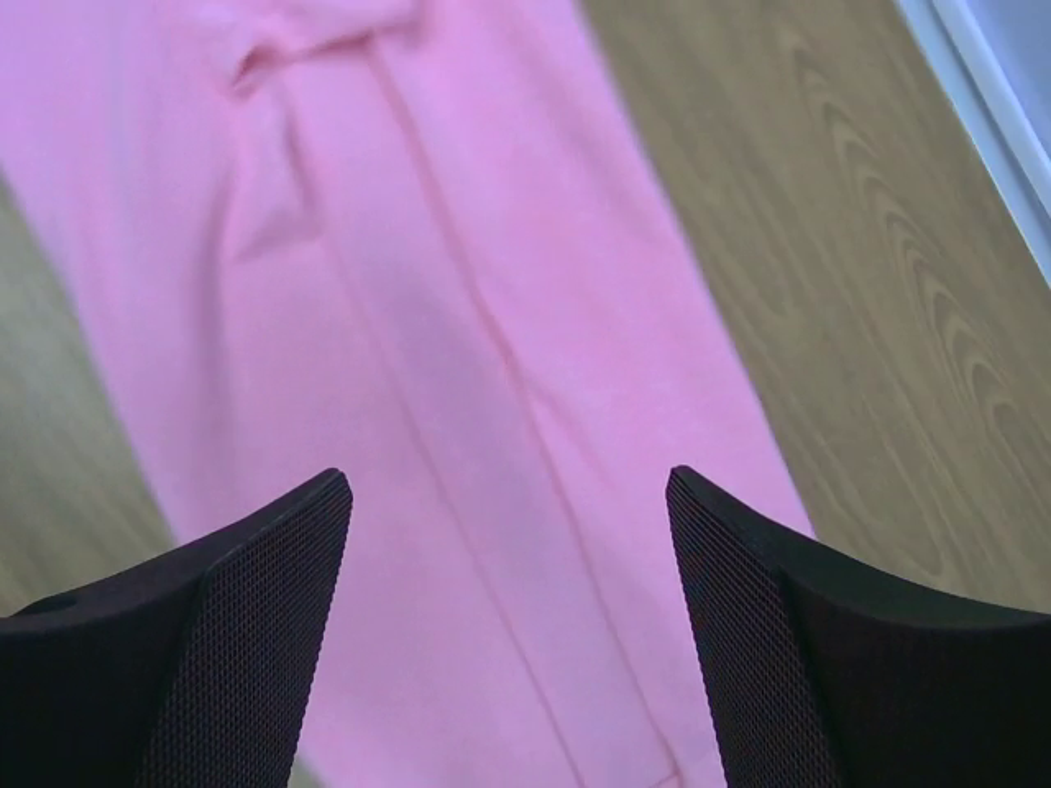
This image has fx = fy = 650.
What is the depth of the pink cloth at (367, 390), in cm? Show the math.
Real span ~ 24.3 cm
Opposite edges: (155, 489), (683, 244)
Span in pixels = sqrt((683 - 155)**2 + (489 - 244)**2) = 582 px
Distance from the camera = focal length * real span / span in pixels = 650 * 24.3 / 582 = 27.1 cm
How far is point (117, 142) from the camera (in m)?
0.24
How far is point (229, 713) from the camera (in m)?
0.09
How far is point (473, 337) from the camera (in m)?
0.27
